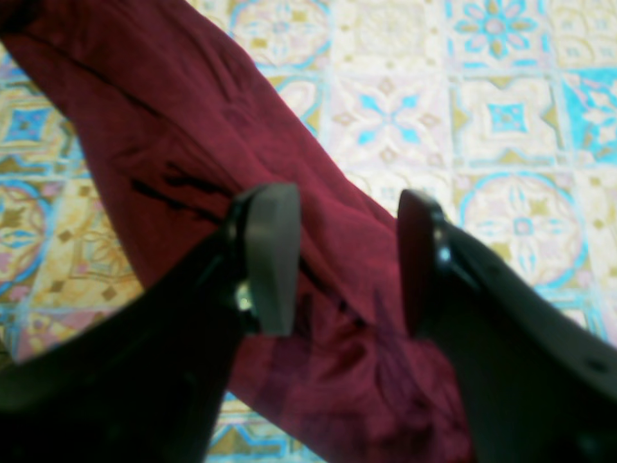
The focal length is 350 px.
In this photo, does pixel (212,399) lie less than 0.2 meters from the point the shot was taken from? yep
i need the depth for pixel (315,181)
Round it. around 0.24 meters
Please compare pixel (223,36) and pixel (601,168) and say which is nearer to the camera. pixel (601,168)
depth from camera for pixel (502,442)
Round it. around 0.06 meters
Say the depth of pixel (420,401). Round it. around 0.19 meters
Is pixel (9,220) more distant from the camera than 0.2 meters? yep
